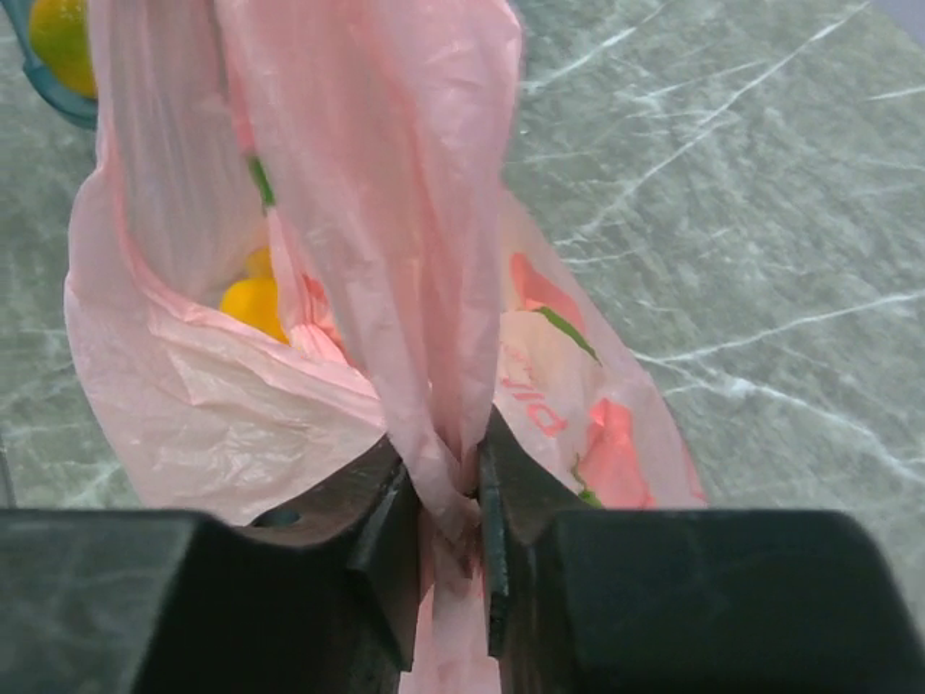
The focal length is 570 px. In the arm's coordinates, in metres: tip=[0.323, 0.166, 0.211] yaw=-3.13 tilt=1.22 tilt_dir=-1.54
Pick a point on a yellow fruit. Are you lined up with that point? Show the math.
Yellow fruit: at (59, 42)
Going straight down, the gripper lands at: (486, 489)
Gap right in the image ≈ -0.229 m
Gap up in the image ≈ 0.227 m
Image right, in the arm's axes = (cos(yaw), sin(yaw)) = (cos(-3.13), sin(-3.13)) = (-1.000, -0.012)
Image up, in the arm's axes = (-sin(yaw), cos(yaw)) = (0.012, -1.000)
Move = gap right * image right + gap up * image up = -0.229 * (-1.000, -0.012) + 0.227 * (0.012, -1.000) = (0.232, -0.224) m
Goal = tip + move = (0.323, 0.166) + (0.232, -0.224) = (0.555, -0.058) m
Distance to move = sqrt(0.232^2 + (-0.224)^2) = 0.322 m
Lined up (within 0.02 m)? 0.322 >= 0.02, so no
